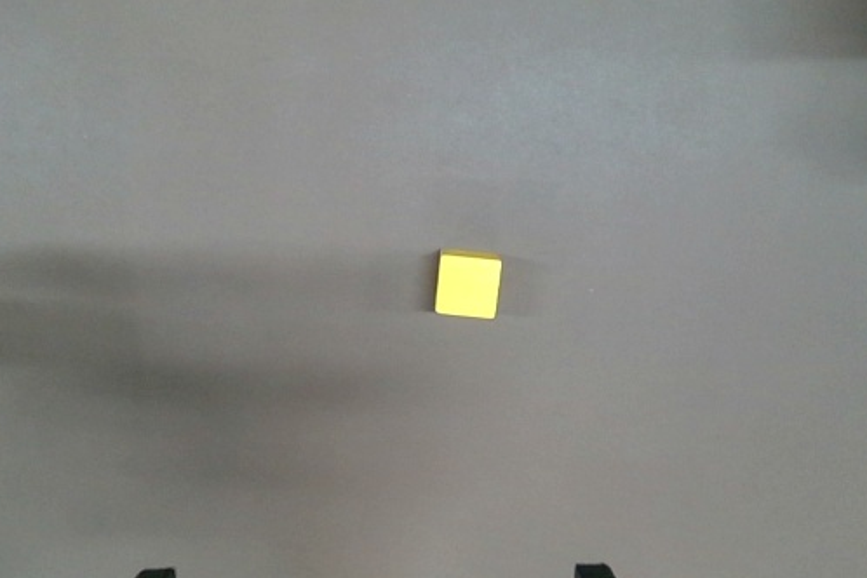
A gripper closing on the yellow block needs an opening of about 49 millimetres.
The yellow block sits 546 millimetres from the camera.
